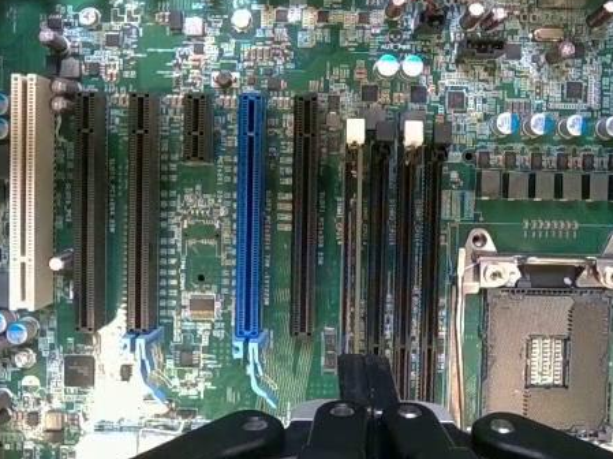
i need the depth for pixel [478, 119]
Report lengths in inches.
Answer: 8.0 in.
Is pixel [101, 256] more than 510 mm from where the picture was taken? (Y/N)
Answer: N.
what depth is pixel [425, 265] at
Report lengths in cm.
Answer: 20.6 cm.
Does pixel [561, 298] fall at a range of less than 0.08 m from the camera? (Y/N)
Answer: N.
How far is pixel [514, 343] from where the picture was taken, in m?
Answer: 0.207 m.
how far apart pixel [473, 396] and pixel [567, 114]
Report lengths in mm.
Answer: 116 mm.
